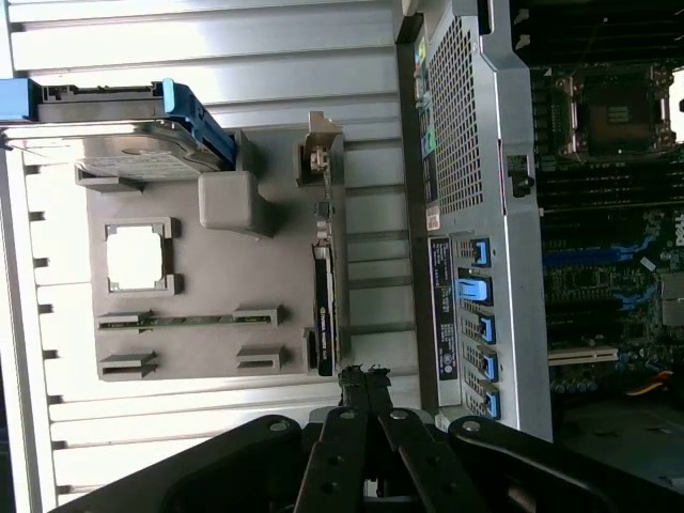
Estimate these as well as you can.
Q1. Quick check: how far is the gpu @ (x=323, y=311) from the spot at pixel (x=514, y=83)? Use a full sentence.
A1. The gpu @ (x=323, y=311) and the spot at pixel (x=514, y=83) sit about 175 millimeters from each other.

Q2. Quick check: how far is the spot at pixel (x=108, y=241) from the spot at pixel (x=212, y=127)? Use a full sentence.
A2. The spot at pixel (x=108, y=241) and the spot at pixel (x=212, y=127) sit about 153 millimeters from each other.

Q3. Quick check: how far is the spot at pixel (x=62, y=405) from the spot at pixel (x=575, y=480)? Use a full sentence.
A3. The spot at pixel (x=62, y=405) and the spot at pixel (x=575, y=480) sit about 416 millimeters from each other.

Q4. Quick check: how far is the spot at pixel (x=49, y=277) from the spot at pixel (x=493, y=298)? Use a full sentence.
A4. The spot at pixel (x=49, y=277) and the spot at pixel (x=493, y=298) sit about 361 millimeters from each other.

